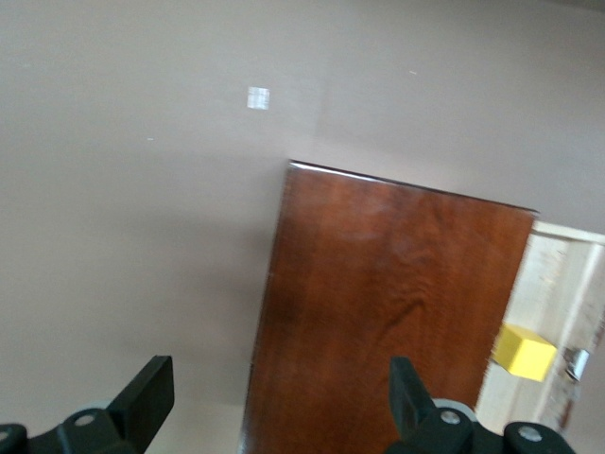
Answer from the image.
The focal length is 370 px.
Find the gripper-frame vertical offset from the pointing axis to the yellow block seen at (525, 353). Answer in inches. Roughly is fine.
down by 4 inches

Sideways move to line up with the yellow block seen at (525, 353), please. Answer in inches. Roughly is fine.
right by 11 inches

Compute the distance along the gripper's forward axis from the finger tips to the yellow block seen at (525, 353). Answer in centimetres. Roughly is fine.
28 centimetres

